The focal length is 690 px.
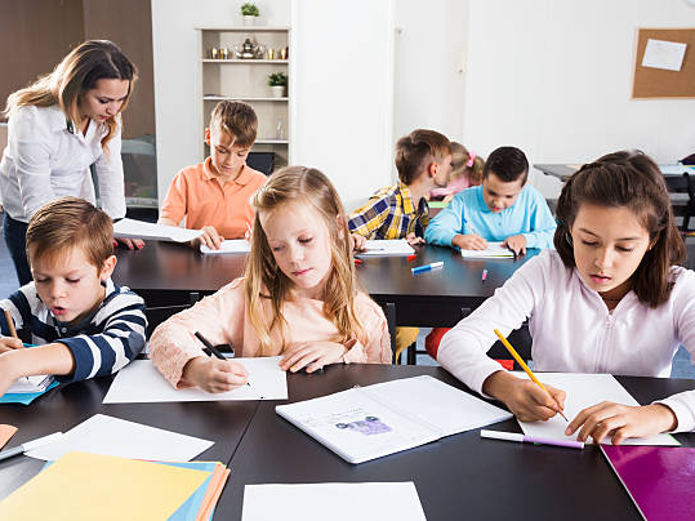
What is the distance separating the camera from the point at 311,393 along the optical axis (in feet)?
3.77

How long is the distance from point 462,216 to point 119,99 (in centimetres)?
134

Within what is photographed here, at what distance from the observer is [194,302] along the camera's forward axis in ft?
6.19

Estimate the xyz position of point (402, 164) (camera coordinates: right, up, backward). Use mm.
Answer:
(228, 395, -2839)

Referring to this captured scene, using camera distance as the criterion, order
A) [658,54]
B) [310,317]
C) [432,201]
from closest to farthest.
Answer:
[310,317] → [432,201] → [658,54]

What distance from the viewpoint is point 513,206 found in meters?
2.69

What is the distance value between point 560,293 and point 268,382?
2.18 ft

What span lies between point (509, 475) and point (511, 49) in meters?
5.59

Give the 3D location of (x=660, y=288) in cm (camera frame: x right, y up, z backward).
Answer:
(61, -5, -135)

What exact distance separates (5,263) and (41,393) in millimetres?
4283

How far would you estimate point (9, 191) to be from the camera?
2.25 m

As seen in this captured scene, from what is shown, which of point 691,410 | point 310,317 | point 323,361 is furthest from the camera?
point 310,317

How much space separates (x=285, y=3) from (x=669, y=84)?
334 cm

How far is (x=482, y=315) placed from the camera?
1418mm

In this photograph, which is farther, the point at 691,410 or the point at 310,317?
the point at 310,317

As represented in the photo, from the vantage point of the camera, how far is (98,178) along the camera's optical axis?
8.20ft

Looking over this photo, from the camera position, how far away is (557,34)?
590cm

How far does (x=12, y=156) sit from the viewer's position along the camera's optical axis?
2171mm

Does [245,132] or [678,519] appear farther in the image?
[245,132]

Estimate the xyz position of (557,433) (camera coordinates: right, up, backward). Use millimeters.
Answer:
(308, -254, -1017)

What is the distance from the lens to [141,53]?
23.5 ft

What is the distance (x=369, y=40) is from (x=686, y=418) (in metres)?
3.73

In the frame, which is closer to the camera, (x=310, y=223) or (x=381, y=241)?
(x=310, y=223)
